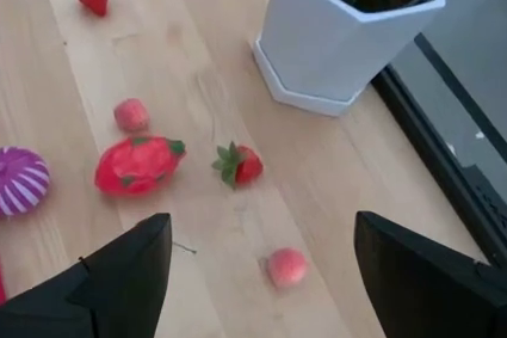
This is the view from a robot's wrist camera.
**Of the pink ball at pixel x=288, y=265 and the red fruit at pixel x=140, y=161, which is smaller once you account for perspective?**
The pink ball

**The pink ball at pixel x=288, y=265 doesn't move. Which direction in the frame, up or down, does the purple-white striped ball at pixel x=10, y=177 have to travel to reach it?**
Down

**Relative to the red fruit at pixel x=140, y=161, which way is the pink ball at pixel x=288, y=265 in the photo: right or left?**
Right

**To place the pink ball at pixel x=288, y=265 at the red fruit at pixel x=140, y=161, would a person move it down or up in the picture?**
Up

**In terms of width, is the strawberry at pixel x=237, y=164 smaller than 2 inches? Answer yes or no.**
Yes

**For the strawberry at pixel x=237, y=164 to reach the location of the pink ball at pixel x=288, y=265, what distances along the camera's left/right, up/down and forward/back are needed?**
Right: 1.5 inches / down: 3.2 inches / back: 1.0 inches

**quick one: does the strawberry at pixel x=237, y=164 move right or left to get to the purple-white striped ball at pixel x=10, y=177?**
Left

